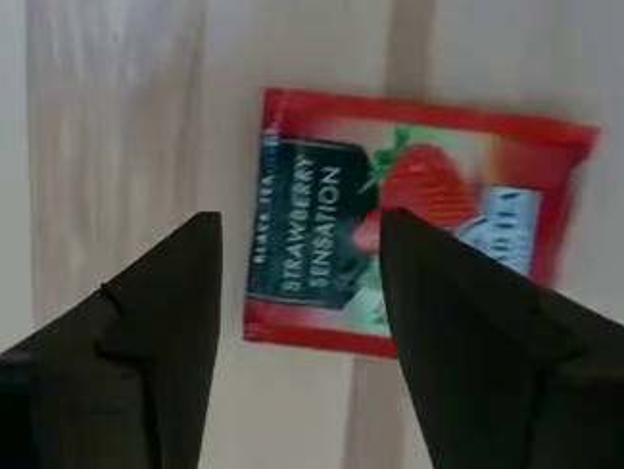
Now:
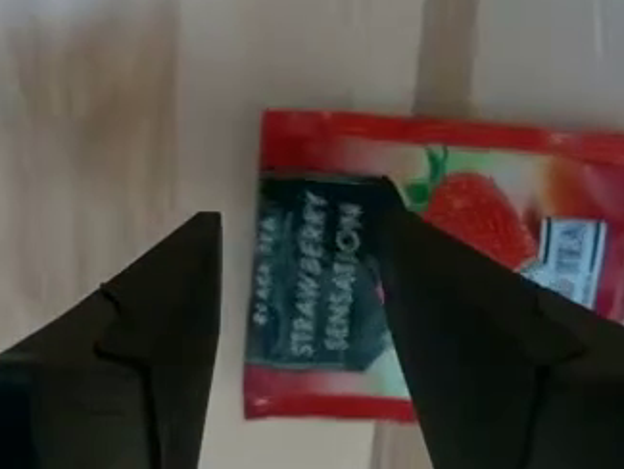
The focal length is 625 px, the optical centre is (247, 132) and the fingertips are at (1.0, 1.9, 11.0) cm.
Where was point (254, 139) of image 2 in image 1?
[258, 114]
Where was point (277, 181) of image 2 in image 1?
[275, 145]
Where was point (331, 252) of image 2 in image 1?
[316, 205]
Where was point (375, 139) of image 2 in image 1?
[352, 114]
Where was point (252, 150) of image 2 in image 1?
[256, 123]
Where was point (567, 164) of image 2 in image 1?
[505, 141]
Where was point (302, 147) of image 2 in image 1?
[295, 118]
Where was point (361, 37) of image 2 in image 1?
[343, 34]
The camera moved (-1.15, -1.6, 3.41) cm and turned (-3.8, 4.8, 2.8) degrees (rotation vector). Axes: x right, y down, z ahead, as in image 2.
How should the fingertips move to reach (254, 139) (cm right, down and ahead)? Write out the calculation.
Match in image 1: (258, 114)
Lens distortion: small
With the camera's turn undone = (258, 114) rotated by (3.8, -4.8, -2.8) degrees = (204, 73)
Shift in y = 73 - 139 = -66 px
Pixels from centre = 73 - 132 = -59 px
Depth = (focal length × move down - pixels from centre × move ahead) / shift = (625 × (-1.6) - (-59) × 3.41) / (-66) = (-1000 - (-201.19)) / (-66) = -798.81 / (-66) = 12.1 cm
Right of the camera = (x - centre x) × depth / focal length = (254 - 247) × 12.1 / 625 = 0.1 cm
Down from the camera = (y - centre y) × depth / focal length = (139 - 132) × 12.1 / 625 = 0.1 cm
From the fingertips = (right, down, depth) - fingertips = (0.1, 0.1, 12.1) - (1.0, 1.9, 11.0) = (-0.9, -1.8, 1.1) cm
Would the fingertips close on that exact spot? no
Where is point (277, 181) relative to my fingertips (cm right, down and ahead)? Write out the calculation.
Match in image 1: (275, 145)
Lens distortion: small
With the camera's turn undone = (275, 145) rotated by (3.8, -4.8, -2.8) degrees = (222, 103)
Shift in y = 103 - 181 = -78 px
Pixels from centre = 103 - 132 = -29 px
Depth = (focal length × move down - pixels from centre × move ahead) / shift = (625 × (-1.6) - (-29) × 3.41) / (-78) = (-1000 - (-98.89)) / (-78) = -901.11 / (-78) = 11.6 cm
Right of the camera = (x - centre x) × depth / focal length = (277 - 247) × 11.6 / 625 = 0.6 cm
Down from the camera = (y - centre y) × depth / focal length = (181 - 132) × 11.6 / 625 = 0.9 cm
From the fingertips = (right, down, depth) - fingertips = (0.6, 0.9, 11.6) - (1.0, 1.9, 11.0) = (-0.4, -1.0, 0.6) cm
Would the fingertips close on that exact spot? maybe
